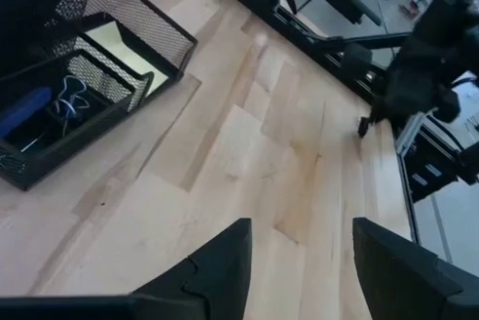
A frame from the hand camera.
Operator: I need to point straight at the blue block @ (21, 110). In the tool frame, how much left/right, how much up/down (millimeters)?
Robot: Left: 189 mm; up: 24 mm.
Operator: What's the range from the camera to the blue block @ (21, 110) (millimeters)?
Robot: 220 mm.
